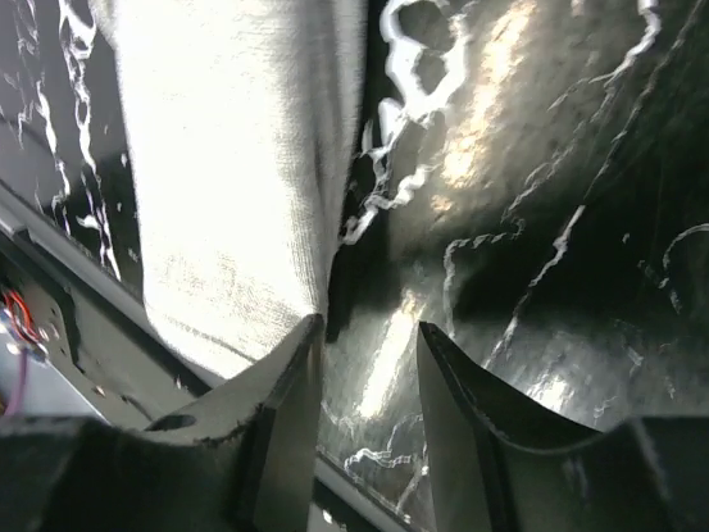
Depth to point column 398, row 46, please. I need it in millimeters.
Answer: 126
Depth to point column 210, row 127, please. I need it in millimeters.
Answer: 142
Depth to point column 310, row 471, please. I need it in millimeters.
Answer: 124
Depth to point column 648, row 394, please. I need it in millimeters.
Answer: 123
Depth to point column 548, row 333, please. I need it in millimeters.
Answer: 134
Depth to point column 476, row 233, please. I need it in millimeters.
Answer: 135
